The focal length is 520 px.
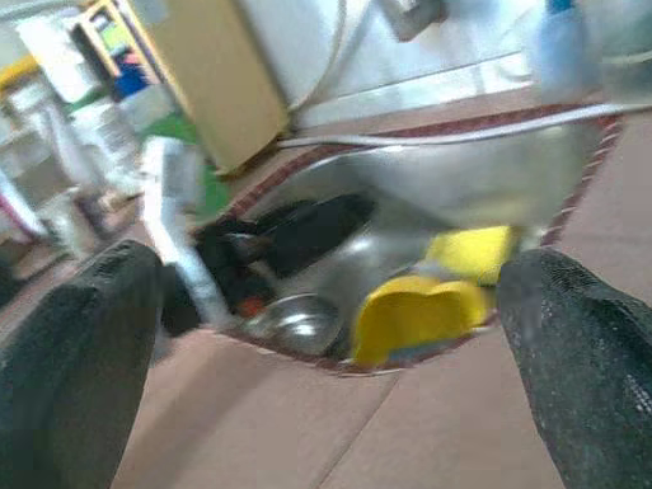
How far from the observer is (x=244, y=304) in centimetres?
29.9

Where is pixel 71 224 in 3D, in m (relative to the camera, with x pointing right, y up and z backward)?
(-0.358, 0.029, -0.699)

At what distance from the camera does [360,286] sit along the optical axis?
2.191ft

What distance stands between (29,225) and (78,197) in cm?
24.8

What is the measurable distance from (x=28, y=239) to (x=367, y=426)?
0.900 m

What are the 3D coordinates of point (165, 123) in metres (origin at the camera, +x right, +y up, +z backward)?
(-0.190, 0.143, -0.595)

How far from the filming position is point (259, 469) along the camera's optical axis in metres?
0.264

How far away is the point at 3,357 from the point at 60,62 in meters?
0.947

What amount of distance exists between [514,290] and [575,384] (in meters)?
0.022

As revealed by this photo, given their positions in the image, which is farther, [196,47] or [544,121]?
[196,47]

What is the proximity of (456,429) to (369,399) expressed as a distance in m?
0.053

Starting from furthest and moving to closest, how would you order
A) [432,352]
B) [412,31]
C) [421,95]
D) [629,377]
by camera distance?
1. [421,95]
2. [412,31]
3. [432,352]
4. [629,377]

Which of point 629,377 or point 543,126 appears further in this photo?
point 543,126

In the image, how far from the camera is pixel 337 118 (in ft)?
2.476

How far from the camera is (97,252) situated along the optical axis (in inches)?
28.60

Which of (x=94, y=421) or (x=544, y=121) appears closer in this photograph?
(x=94, y=421)

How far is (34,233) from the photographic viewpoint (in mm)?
898

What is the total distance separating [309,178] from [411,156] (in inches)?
6.02

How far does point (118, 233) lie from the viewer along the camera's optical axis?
0.775 m

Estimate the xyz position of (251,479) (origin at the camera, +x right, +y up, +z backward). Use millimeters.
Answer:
(-39, -121, -261)

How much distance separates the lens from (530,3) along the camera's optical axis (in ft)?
1.655

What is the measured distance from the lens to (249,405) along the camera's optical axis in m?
0.308

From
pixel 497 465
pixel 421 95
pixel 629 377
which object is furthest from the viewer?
pixel 421 95
